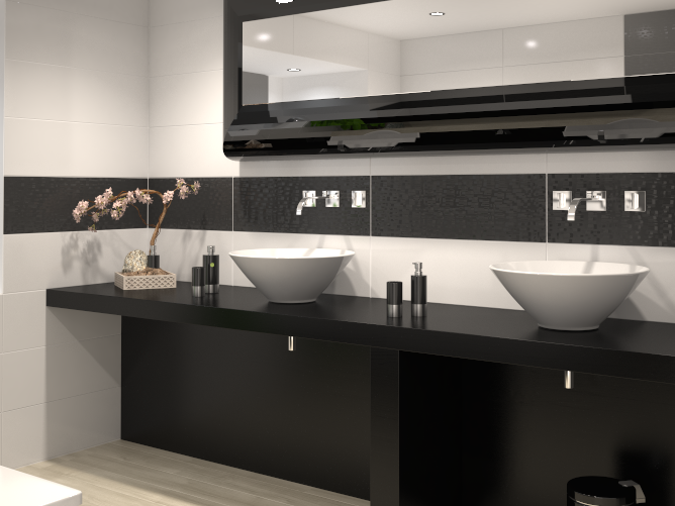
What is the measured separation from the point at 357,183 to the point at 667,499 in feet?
6.03

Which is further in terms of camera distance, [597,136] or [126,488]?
[126,488]

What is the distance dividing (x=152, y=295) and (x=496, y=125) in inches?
71.2

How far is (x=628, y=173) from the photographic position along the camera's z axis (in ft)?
11.1

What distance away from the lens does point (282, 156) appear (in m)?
4.25

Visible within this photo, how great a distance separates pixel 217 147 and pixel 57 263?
0.99 m

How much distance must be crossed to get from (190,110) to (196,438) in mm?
1695

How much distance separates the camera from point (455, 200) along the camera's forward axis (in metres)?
3.83

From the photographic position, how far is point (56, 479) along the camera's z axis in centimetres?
427

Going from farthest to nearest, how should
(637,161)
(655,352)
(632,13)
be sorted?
(637,161) > (632,13) > (655,352)

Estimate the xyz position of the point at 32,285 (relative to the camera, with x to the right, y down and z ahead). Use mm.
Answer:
(-1489, 155, 4426)

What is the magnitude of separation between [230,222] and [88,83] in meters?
1.04

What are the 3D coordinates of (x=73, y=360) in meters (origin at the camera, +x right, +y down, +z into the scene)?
(-1.35, 0.54, 4.65)

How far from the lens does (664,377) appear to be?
270 centimetres

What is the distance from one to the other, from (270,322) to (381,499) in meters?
0.80

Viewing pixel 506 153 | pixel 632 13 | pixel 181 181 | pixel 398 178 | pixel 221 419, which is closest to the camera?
pixel 632 13

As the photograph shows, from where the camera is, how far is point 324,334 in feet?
11.4

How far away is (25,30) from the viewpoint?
4.30 meters

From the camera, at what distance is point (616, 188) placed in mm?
3411

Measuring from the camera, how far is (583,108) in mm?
3219

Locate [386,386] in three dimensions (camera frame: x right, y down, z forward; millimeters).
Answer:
(178, 481, 3308)

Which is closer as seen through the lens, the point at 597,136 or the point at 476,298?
the point at 597,136

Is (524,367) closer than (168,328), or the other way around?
(524,367)
